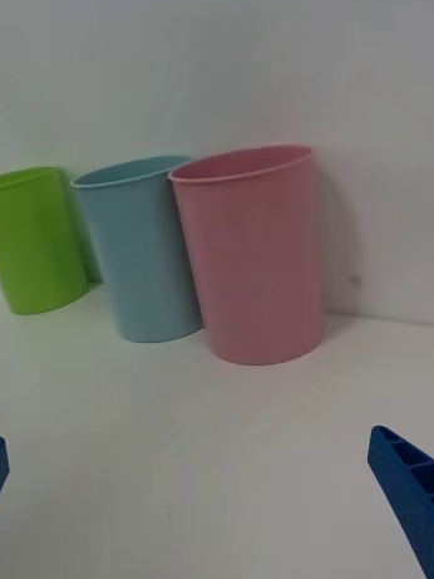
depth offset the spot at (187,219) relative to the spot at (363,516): 14.6 cm.
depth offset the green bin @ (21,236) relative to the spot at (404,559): 41.1 cm.
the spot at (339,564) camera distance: 33.5 cm.
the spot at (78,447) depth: 48.3 cm.
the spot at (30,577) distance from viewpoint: 36.3 cm.
